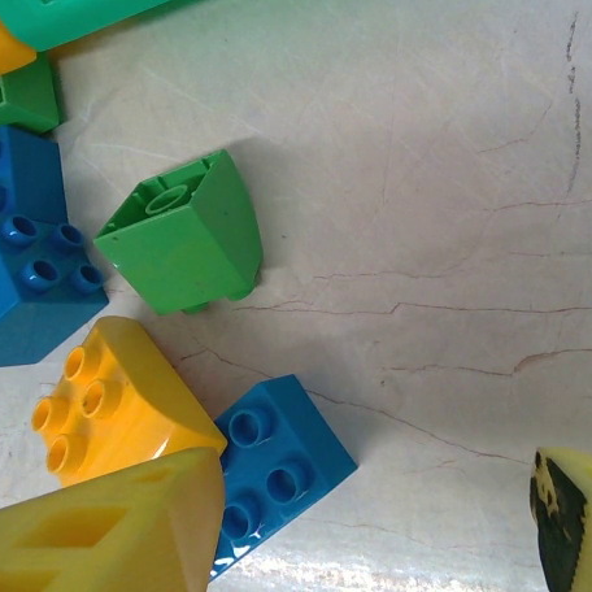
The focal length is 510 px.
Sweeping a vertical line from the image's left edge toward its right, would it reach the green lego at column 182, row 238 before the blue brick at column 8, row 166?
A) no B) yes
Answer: A)
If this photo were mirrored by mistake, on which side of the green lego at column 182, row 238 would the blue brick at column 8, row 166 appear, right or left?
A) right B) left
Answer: A)
